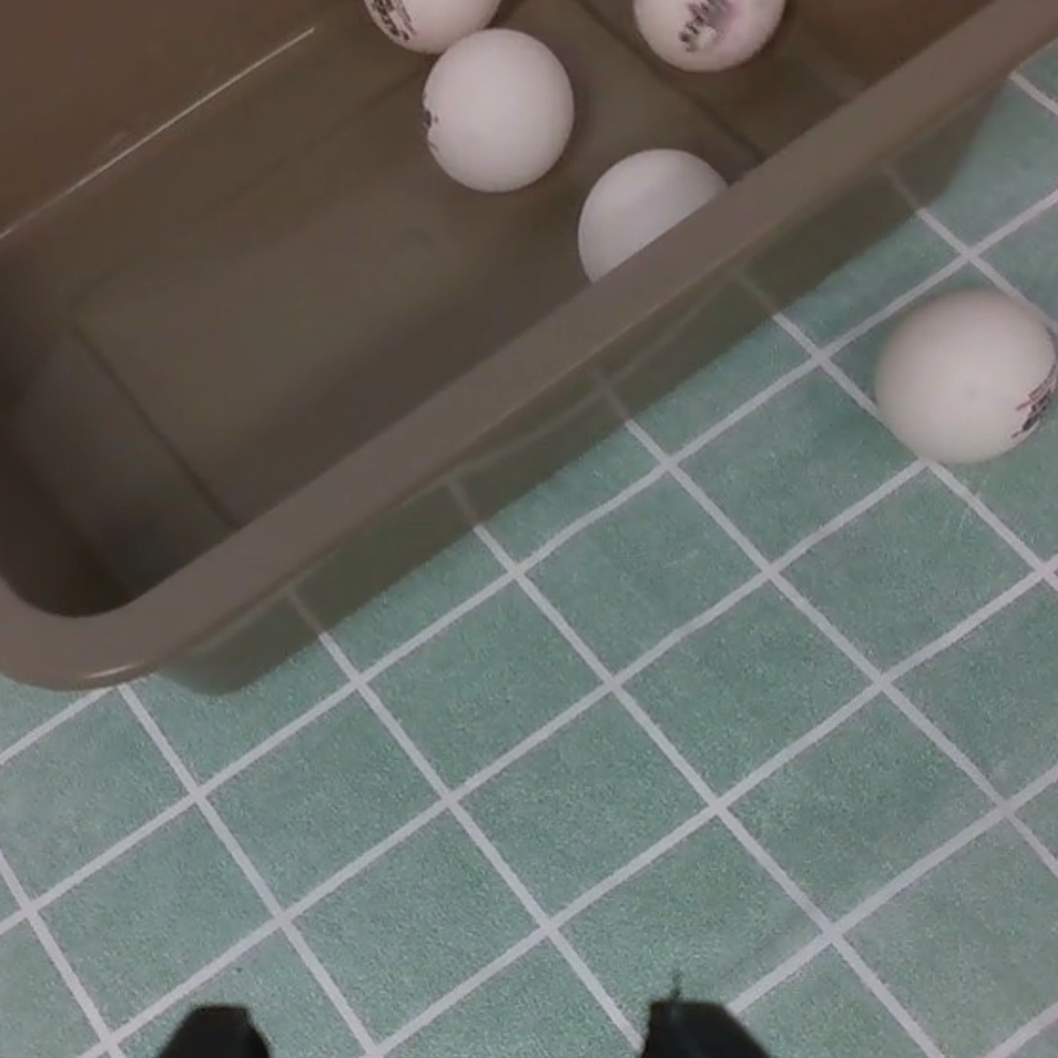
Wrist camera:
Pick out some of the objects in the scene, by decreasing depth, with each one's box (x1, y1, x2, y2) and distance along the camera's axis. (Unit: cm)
- white ball: [424, 28, 574, 192]; 44.4 cm
- white ball: [577, 148, 726, 281]; 41.8 cm
- white ball: [874, 289, 1056, 463]; 39.0 cm

